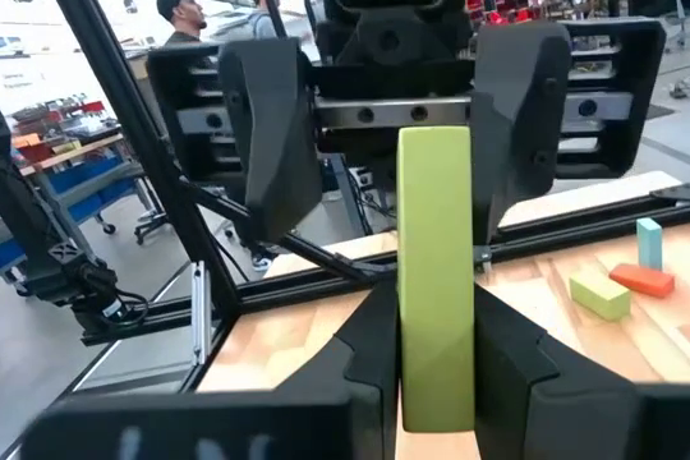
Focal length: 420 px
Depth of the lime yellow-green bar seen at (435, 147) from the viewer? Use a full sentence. From the lens, the lime yellow-green bar seen at (435, 147) is about 8.5 centimeters away.
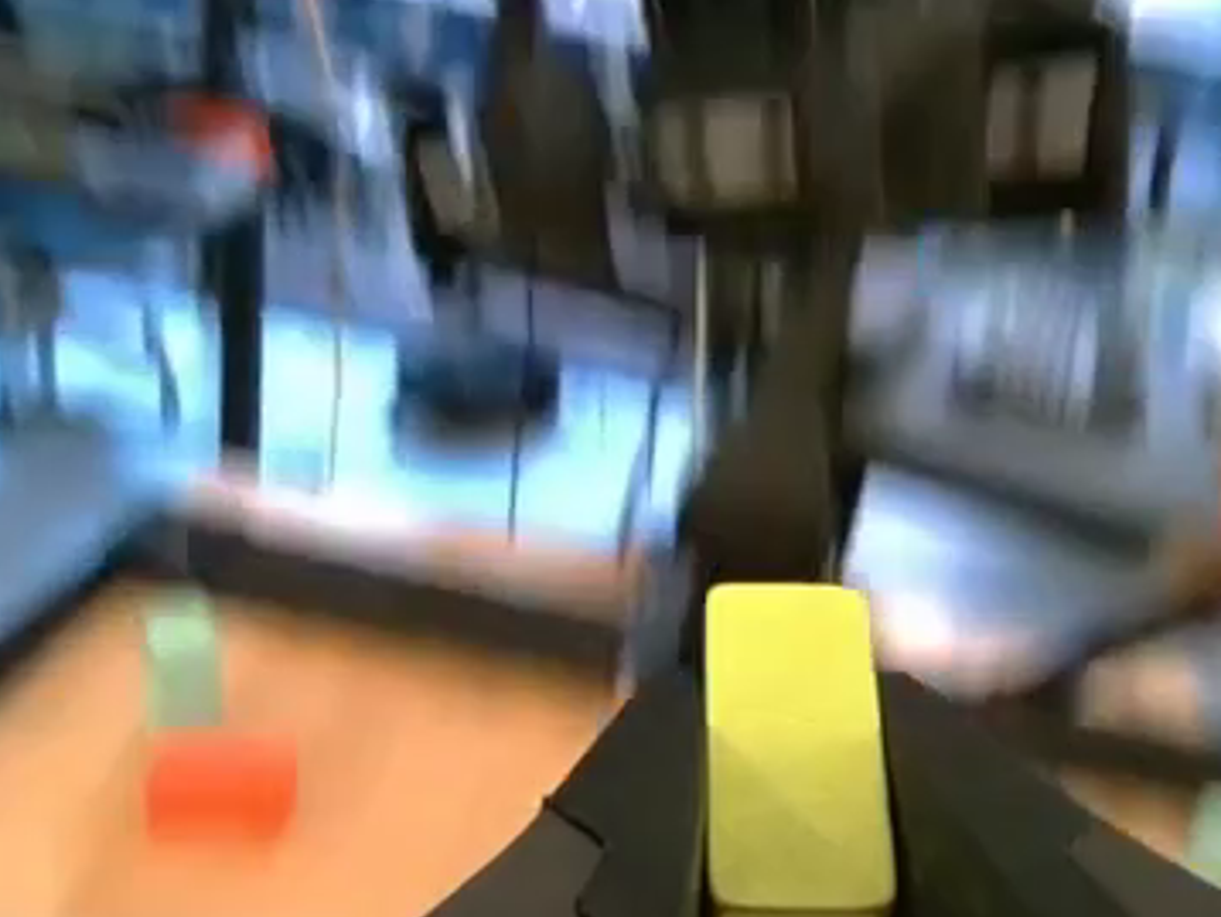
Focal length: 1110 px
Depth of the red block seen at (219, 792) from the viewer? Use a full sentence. From the lens, the red block seen at (219, 792) is about 49.7 centimeters away.
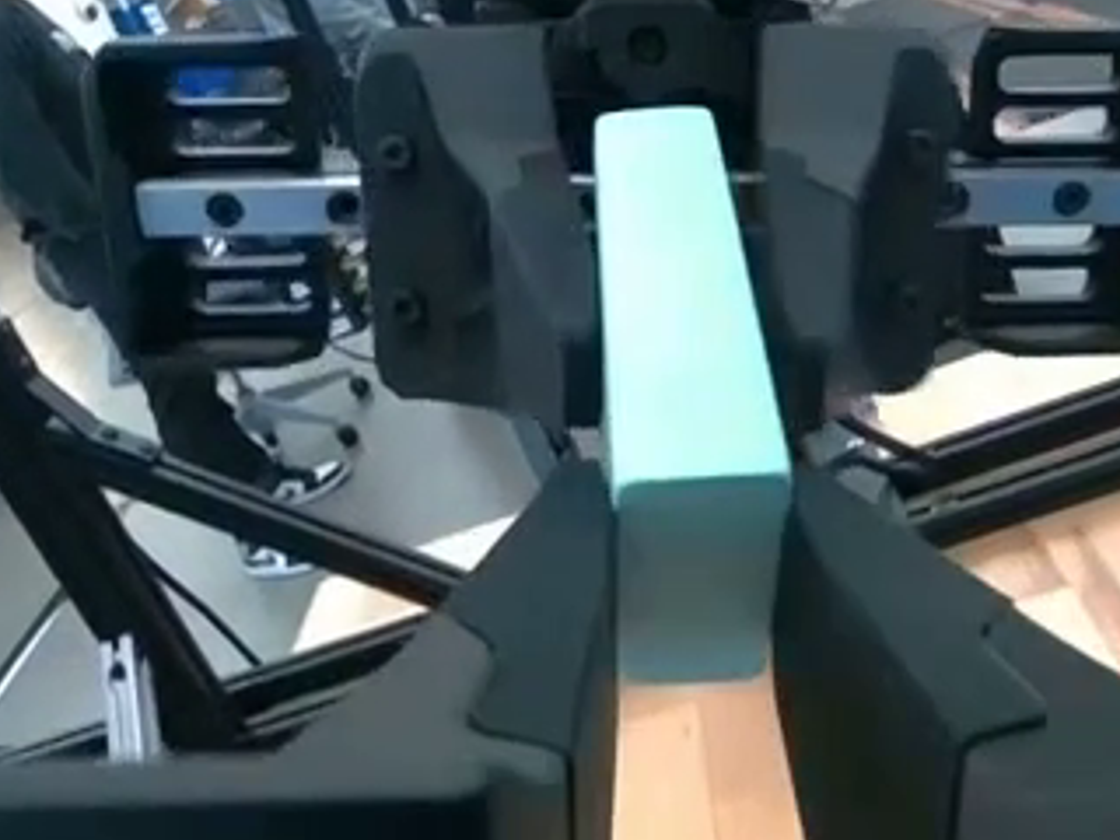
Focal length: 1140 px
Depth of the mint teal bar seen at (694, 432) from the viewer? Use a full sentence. From the lens, the mint teal bar seen at (694, 432) is about 9.9 centimeters away.
